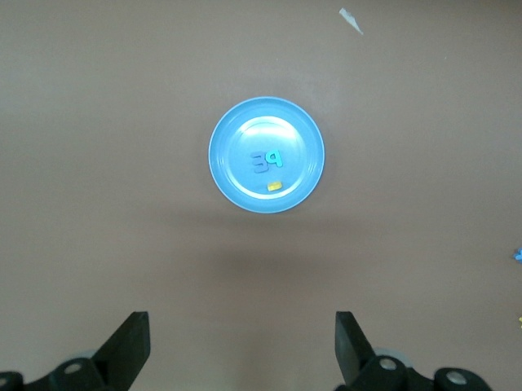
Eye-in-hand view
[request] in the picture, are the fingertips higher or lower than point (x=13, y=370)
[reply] The fingertips are higher in the picture.
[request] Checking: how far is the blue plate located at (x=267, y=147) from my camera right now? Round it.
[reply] 22 inches.
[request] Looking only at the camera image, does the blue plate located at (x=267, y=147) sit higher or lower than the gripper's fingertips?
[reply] In the camera image, the blue plate located at (x=267, y=147) appears higher than the gripper's fingertips.
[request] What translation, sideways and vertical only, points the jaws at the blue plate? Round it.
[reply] 1 inch right, 5 inches up.
